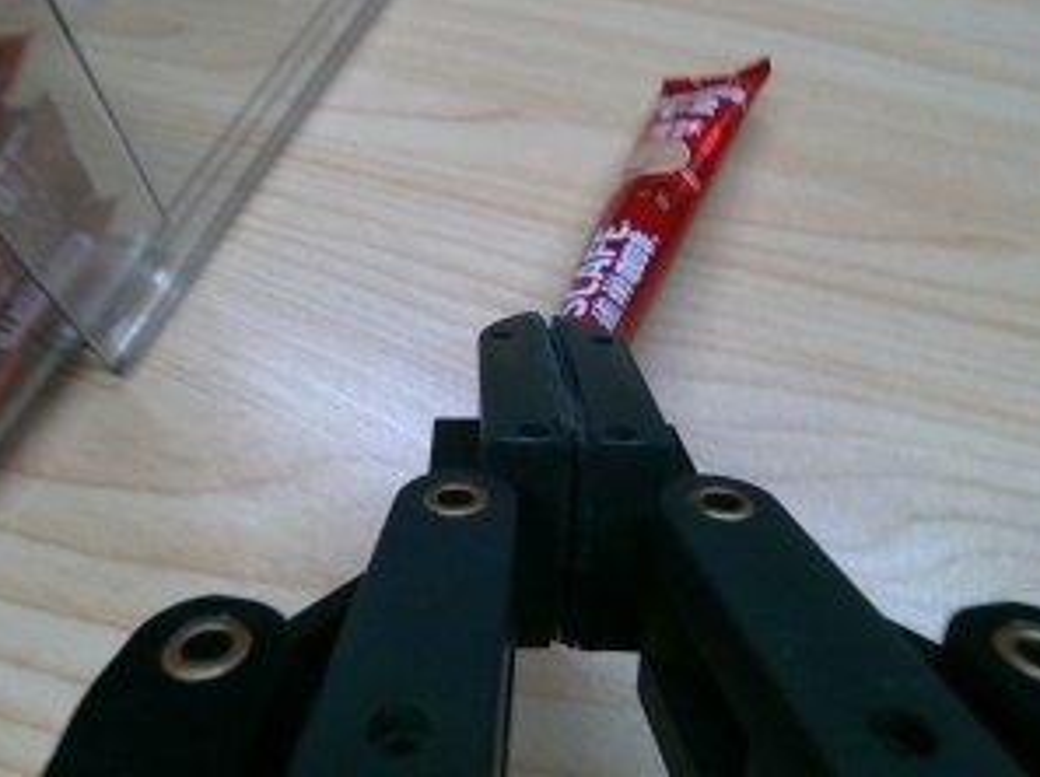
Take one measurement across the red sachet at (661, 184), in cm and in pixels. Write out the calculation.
Physical size ≈ 1.8 cm
Edges: (627, 167), (699, 204)
Size in pixels = sqrt((699 - 627)^2 + (204 - 167)^2) = 81 px
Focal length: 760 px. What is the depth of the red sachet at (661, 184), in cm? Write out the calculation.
Distance from the camera = focal length * physical size / size in pixels = 760 * 1.8 / 81 = 16.9 cm
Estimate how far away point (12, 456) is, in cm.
14.0
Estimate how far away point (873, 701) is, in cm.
5.0
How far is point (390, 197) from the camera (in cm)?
17.4
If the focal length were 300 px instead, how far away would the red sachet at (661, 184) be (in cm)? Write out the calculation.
Distance from the camera = focal length * physical size / size in pixels = 300 * 1.8 / 81 = 6.7 cm
